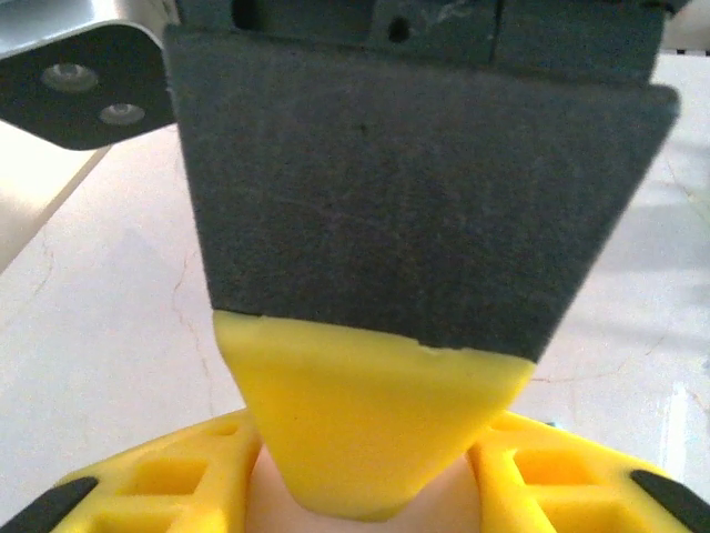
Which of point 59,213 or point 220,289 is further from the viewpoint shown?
point 59,213

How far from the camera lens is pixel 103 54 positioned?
0.09 meters

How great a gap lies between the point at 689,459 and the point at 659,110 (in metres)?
0.36

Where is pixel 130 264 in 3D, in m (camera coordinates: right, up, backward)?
(-0.248, -0.001, -0.476)

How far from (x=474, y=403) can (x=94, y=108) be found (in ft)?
0.34

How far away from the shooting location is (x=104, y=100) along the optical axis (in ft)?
0.32

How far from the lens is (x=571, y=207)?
44mm

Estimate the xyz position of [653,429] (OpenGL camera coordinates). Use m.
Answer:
(0.213, -0.118, -0.309)

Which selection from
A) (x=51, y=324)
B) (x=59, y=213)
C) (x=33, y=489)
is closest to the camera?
(x=33, y=489)

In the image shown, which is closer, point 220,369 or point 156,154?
point 220,369

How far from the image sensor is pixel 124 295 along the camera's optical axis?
455 mm

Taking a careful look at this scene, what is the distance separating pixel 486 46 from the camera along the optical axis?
0.04 metres

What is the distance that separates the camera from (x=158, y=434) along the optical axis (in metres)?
0.37

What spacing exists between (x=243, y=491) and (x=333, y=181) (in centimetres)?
5.1

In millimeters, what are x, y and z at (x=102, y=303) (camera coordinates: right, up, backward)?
(-266, -41, -454)

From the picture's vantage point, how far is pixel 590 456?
65mm

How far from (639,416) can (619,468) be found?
31.5 cm

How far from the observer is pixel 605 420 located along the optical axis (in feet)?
1.04

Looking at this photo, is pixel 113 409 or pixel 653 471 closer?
pixel 653 471

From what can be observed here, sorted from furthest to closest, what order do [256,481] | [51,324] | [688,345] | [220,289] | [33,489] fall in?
[51,324] > [33,489] > [688,345] > [256,481] > [220,289]

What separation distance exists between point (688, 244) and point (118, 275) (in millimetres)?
558

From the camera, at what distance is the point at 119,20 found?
0.258 feet

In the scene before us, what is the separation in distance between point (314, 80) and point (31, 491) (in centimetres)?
46.5
